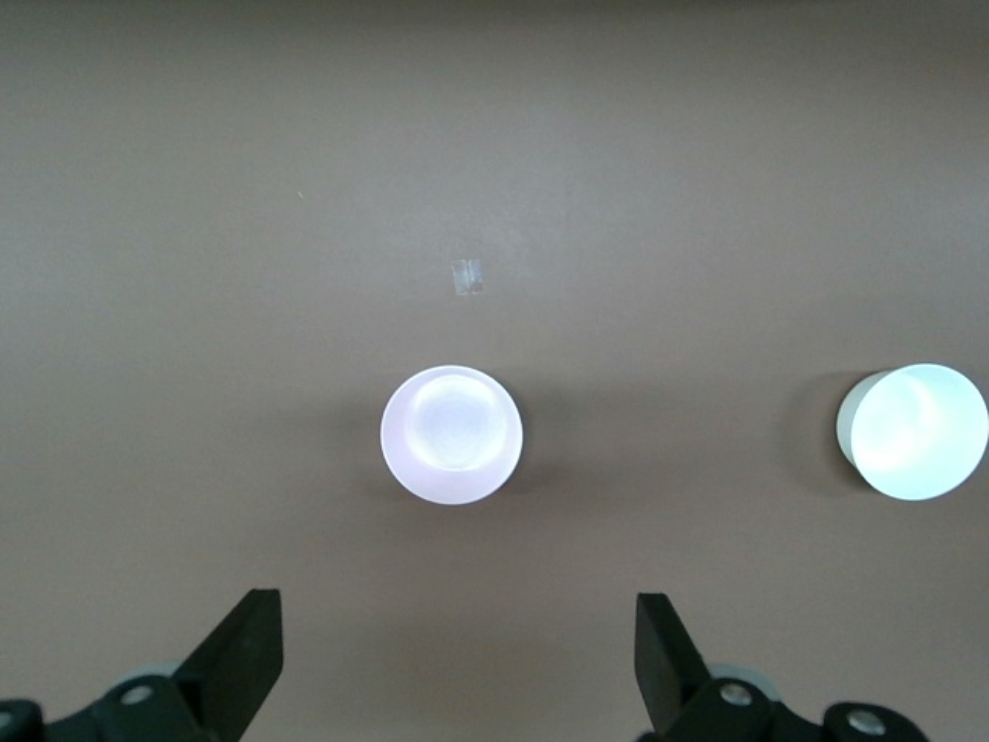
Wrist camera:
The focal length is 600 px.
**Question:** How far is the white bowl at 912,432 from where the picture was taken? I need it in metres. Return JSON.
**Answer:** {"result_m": 0.539}

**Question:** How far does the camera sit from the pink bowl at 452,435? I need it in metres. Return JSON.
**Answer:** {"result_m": 0.548}

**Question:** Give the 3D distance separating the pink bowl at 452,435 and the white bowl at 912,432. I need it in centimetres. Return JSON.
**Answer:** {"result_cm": 41.8}

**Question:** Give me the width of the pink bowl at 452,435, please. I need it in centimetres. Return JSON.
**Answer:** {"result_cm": 12.4}

